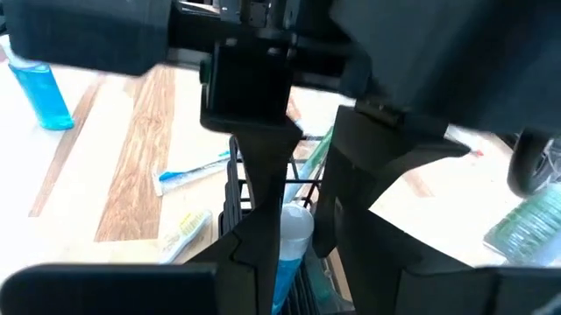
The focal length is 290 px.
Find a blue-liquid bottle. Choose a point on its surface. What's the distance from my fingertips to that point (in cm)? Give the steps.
Where the fingertips would meet: pixel (308, 207), depth ≈ 10.9 cm
Blue-liquid bottle: pixel (31, 71), depth ≈ 24.8 cm
Ahead = object depth − fingertip depth = 24.8 − 10.9 = 13.9 cm
Right of the fingertips ≈ -23.0 cm
Down from the fingertips ≈ -9.6 cm
Distance = √(ahead² + right² + down²) = √(13.9² + (-23.0)² + (-9.6)²) = 28.5 cm
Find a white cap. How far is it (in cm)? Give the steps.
Location: (296, 219)
Edge pixels: (295, 259), (298, 204)
Apparent span = √((298 − 295)² + (259 − 204)²) = 55 px
Actual span ≈ 2.6 cm
Depth = focal length × actual span / apparent span = 290 × 2.6 / 55 = 13.7 cm
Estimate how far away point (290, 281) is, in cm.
15.0
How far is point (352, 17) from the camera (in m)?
0.068
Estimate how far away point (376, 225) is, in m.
0.077
